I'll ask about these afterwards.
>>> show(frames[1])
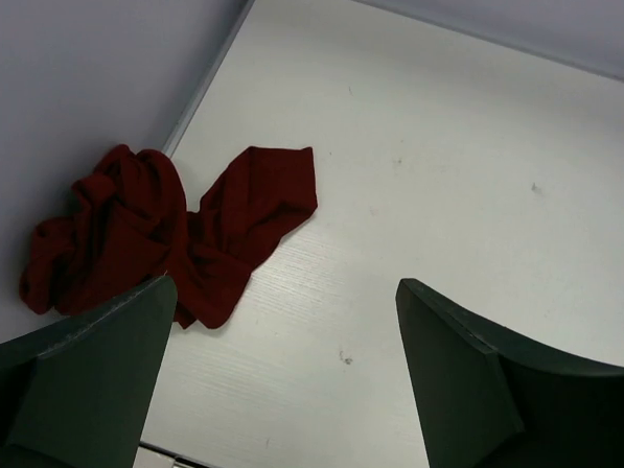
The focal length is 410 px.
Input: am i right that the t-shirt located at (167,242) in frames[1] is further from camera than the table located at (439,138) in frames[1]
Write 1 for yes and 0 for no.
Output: 0
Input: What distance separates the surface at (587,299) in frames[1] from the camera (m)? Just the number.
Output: 0.507
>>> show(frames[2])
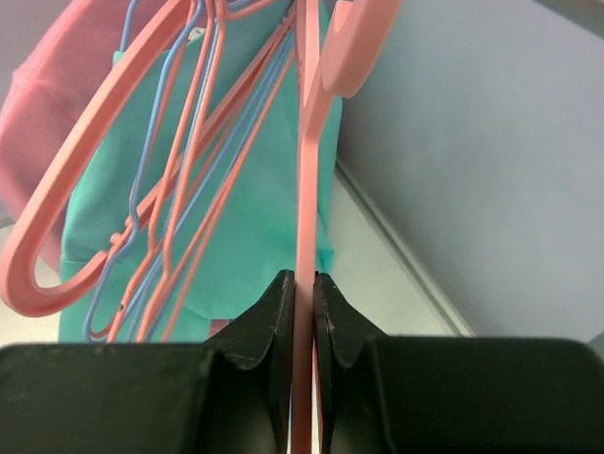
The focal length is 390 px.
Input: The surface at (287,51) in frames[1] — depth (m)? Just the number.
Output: 0.615
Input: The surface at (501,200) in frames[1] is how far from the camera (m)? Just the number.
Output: 0.552
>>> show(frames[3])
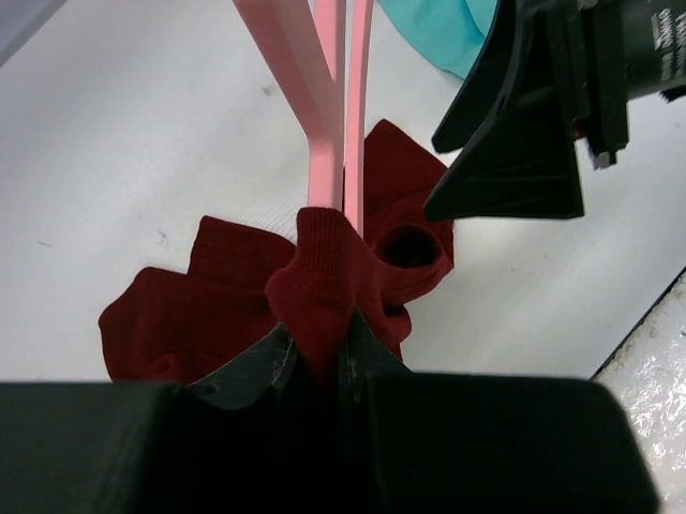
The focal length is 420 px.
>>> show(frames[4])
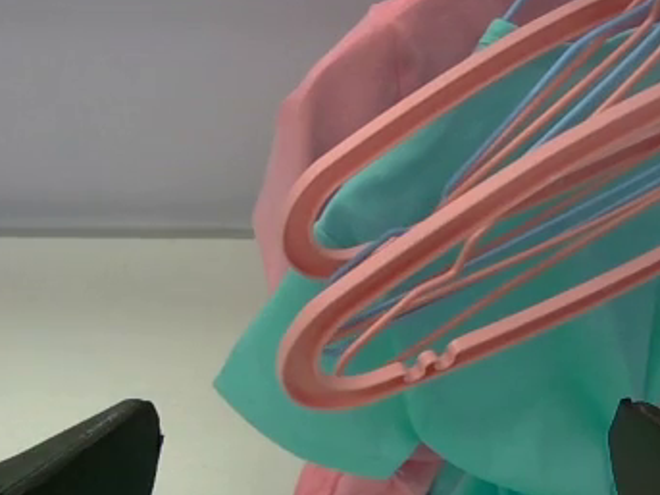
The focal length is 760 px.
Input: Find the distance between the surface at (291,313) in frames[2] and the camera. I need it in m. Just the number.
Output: 0.116
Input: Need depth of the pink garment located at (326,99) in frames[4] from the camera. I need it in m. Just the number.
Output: 0.379
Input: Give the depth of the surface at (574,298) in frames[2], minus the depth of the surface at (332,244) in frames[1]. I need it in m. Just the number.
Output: -0.135
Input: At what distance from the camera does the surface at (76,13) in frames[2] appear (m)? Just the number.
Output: 0.218
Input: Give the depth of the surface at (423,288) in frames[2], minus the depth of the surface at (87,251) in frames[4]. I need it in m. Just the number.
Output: -0.248
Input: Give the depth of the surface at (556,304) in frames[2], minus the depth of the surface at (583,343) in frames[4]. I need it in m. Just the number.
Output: -0.095
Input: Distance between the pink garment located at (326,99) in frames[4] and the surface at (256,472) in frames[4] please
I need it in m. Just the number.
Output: 0.324
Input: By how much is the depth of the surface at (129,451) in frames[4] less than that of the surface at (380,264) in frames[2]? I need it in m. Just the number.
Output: 0.411
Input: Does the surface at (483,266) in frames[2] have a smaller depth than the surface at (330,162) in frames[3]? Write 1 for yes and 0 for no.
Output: 0
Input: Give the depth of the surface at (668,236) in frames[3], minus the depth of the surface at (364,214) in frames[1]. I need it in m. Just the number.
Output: -0.112
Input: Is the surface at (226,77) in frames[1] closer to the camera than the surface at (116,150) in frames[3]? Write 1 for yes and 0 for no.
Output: 0
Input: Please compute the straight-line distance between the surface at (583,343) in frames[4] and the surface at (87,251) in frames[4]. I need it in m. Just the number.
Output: 0.510
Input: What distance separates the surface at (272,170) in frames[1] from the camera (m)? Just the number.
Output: 0.511
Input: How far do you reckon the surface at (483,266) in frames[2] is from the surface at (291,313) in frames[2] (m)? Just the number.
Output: 0.414
